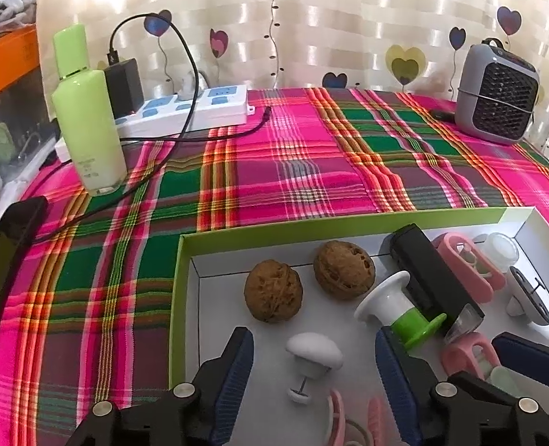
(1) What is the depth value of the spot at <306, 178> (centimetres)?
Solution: 22.5 cm
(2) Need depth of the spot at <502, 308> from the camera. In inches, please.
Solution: 5.2 in
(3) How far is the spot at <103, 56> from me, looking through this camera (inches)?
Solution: 13.9 in
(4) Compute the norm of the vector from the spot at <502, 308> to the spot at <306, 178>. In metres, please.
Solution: 0.171 m
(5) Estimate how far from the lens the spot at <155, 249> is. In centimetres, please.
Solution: 18.0 cm
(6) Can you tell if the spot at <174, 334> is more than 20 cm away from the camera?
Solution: No
